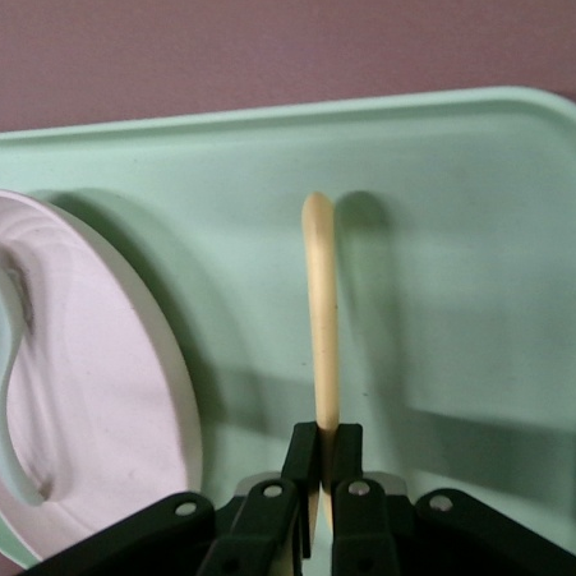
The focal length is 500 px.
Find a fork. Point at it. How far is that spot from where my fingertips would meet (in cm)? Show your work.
Where the fingertips would meet: at (329, 455), depth ~ 16.4 cm
Fork: at (322, 313), depth ~ 14.8 cm
Ahead = object depth - fingertip depth = 14.8 - 16.4 = -1.6 cm
Right of the fingertips ~ -0.1 cm
Down from the fingertips ~ -4.8 cm
Total distance = sqrt(ahead**2 + right**2 + down**2) = sqrt((-1.6)**2 + (-0.1)**2 + (-4.8)**2) = 5.1 cm
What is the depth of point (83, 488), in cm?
26.8
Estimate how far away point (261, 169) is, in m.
0.172
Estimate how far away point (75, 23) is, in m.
0.206
